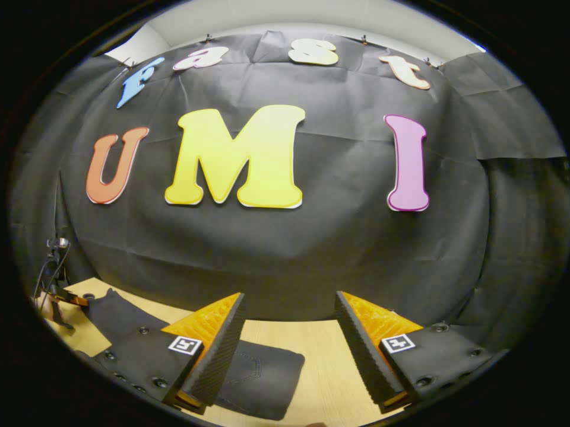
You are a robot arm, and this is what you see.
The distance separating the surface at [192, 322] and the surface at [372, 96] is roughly 74.9 cm.
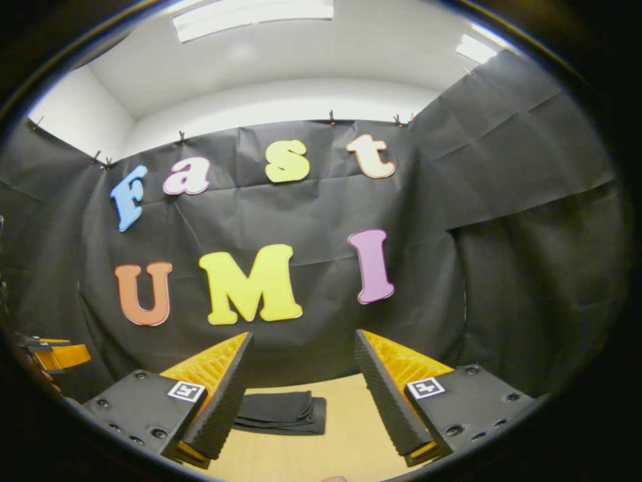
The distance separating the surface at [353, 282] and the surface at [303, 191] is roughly 43.0 cm.
